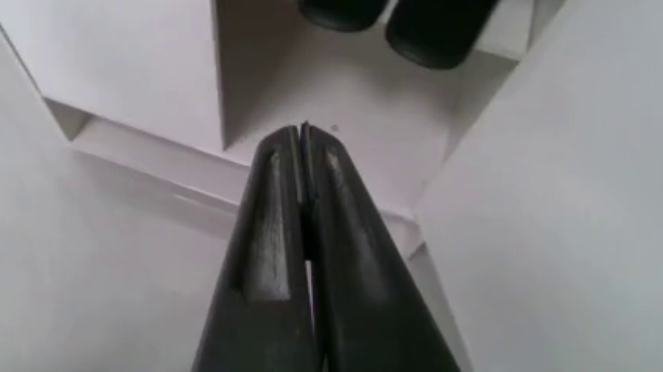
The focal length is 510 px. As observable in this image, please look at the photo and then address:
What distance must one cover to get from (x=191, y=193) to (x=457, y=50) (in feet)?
1.65

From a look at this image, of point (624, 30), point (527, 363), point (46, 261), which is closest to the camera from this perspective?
point (624, 30)

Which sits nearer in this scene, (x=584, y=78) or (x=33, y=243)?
(x=584, y=78)

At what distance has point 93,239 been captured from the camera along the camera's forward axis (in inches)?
30.76

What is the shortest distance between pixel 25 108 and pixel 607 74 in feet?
2.86

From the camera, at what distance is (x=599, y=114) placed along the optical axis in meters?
0.36

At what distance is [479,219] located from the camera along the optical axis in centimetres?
52.8

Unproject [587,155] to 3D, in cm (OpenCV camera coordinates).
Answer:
(17.1, -2.2, 37.5)

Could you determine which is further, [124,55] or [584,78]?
[124,55]

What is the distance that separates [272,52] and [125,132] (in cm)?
28.1

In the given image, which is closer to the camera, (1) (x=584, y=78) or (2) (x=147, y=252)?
(1) (x=584, y=78)

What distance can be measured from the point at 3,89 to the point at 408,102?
0.70 metres

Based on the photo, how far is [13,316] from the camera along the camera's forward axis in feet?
2.39

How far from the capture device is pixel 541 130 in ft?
1.37

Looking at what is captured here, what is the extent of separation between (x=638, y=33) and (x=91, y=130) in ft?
2.48

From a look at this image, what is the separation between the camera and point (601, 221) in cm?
37.0

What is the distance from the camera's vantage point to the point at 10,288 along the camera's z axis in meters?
0.74

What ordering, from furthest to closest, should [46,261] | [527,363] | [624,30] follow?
[46,261] > [527,363] > [624,30]

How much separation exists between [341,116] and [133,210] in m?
0.37

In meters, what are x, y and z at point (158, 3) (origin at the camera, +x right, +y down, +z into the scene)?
(-0.164, -0.173, 0.464)

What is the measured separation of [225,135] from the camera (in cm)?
65.7

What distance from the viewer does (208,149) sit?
68.3cm

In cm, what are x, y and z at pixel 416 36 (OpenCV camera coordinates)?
(7.6, -14.0, 48.9)
